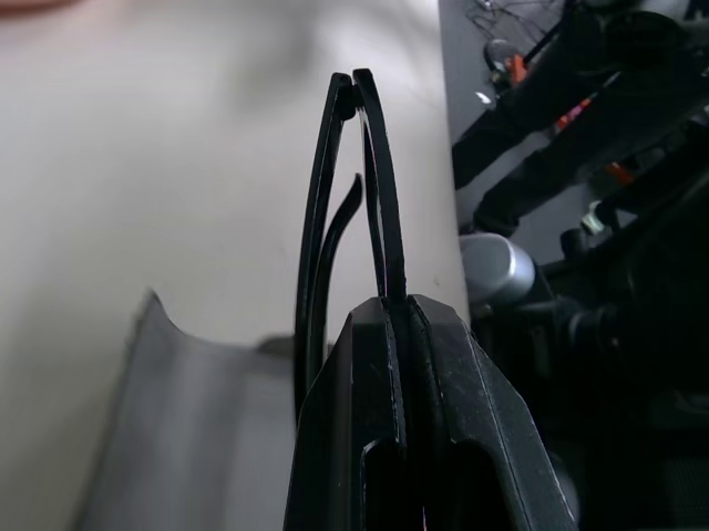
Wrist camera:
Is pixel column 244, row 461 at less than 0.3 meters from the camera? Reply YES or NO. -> YES.
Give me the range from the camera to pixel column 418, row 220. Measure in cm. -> 27.2 centimeters.
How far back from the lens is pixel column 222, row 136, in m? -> 0.225 meters.
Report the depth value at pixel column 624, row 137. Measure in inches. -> 33.2 inches.
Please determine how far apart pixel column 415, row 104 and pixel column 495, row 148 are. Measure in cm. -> 77.2 centimeters.
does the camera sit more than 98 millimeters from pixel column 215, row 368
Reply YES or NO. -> YES.
